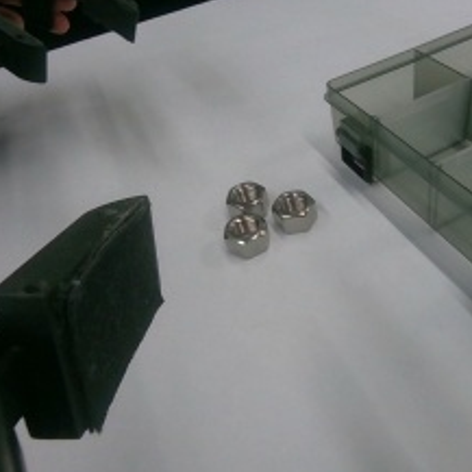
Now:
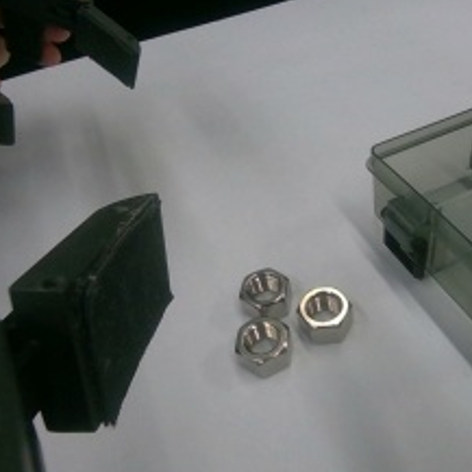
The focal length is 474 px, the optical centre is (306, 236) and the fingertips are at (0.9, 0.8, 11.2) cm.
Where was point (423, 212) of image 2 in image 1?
[366, 125]
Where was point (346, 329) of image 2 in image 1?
[312, 221]
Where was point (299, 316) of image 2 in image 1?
[273, 213]
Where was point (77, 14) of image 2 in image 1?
out of view
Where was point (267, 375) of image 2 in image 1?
[250, 256]
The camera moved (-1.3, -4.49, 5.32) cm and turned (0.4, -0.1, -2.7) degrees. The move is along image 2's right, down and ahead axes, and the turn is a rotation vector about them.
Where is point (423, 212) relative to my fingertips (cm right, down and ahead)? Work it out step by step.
Match in image 1: (366, 125)
Lens distortion: small
Without the rotation = (366, 125) rotated by (-0.4, 0.1, 2.7) degrees = (372, 131)
Parallax in y = 131 - 212 = -81 px
Pixels from centre = 131 - 236 = -105 px
Depth = (focal length * move down - pixels from centre * move ahead) / parallax = (474 * (-4.49) - (-105) * 5.32) / (-81) = (-2128.26 - (-558.6)) / (-81) = -1569.66 / (-81) = 19.4 cm
Right of the camera = (x - centre x) * depth / focal length = (423 - 306) * 19.4 / 474 = 4.8 cm
Down from the camera = (y - centre y) * depth / focal length = (212 - 236) * 19.4 / 474 = -1.0 cm
Offset = (right, down, depth) - fingertips = (4.8, -1.0, 19.4) - (0.9, 0.8, 11.2) = (3.9, -1.8, 8.2) cm
Would the fingertips close on that exact spot? no
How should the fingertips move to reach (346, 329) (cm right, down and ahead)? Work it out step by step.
Match in image 1: (312, 221)
Lens distortion: small
Without the rotation = (312, 221) rotated by (-0.4, 0.1, 2.7) degrees = (313, 225)
Parallax in y = 225 - 329 = -104 px
Pixels from centre = 225 - 236 = -11 px
Depth = (focal length * move down - pixels from centre * move ahead) / parallax = (474 * (-4.49) - (-11) * 5.32) / (-104) = (-2128.26 - (-58.52)) / (-104) = -2069.74 / (-104) = 19.9 cm
Right of the camera = (x - centre x) * depth / focal length = (346 - 306) * 19.9 / 474 = 1.7 cm
Down from the camera = (y - centre y) * depth / focal length = (329 - 236) * 19.9 / 474 = 3.9 cm
Offset = (right, down, depth) - fingertips = (1.7, 3.9, 19.9) - (0.9, 0.8, 11.2) = (0.8, 3.1, 8.7) cm
Would the fingertips close on that exact spot? no
